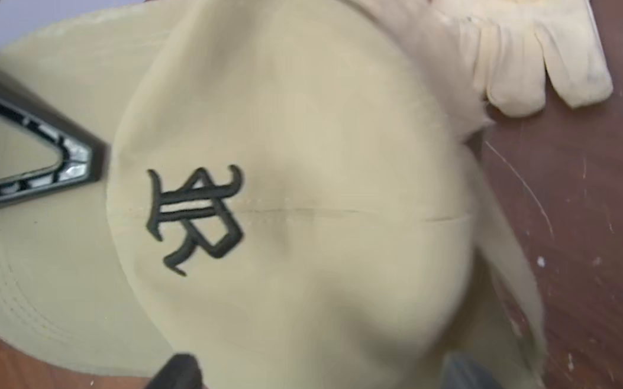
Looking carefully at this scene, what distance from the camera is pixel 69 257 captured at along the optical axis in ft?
0.586

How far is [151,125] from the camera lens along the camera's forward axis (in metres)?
0.154

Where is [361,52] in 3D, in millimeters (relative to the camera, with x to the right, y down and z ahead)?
(16, -41, 120)

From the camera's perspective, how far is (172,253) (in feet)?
0.525

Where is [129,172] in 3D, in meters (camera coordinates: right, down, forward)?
(-0.075, -0.009, 0.161)

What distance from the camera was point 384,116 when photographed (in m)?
0.120

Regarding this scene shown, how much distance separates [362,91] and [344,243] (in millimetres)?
47

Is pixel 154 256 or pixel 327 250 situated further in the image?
pixel 154 256

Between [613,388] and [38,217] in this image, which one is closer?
[38,217]

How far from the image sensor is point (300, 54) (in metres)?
0.128

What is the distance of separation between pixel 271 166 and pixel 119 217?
0.232 ft

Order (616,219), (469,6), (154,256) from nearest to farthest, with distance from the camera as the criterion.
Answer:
(154,256) < (616,219) < (469,6)

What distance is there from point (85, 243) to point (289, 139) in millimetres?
106

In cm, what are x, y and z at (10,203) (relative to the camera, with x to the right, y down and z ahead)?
(-12.8, 0.3, 16.6)

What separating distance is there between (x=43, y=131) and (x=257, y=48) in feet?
0.337

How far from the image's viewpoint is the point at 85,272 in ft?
0.590

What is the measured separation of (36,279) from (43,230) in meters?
0.024

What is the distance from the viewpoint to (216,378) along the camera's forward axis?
0.155 metres

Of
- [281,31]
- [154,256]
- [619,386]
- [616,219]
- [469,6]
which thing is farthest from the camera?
[469,6]

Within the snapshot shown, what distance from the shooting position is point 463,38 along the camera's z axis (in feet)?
1.077

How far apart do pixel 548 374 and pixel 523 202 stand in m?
0.094

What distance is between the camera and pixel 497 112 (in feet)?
0.981

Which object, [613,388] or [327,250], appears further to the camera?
[613,388]
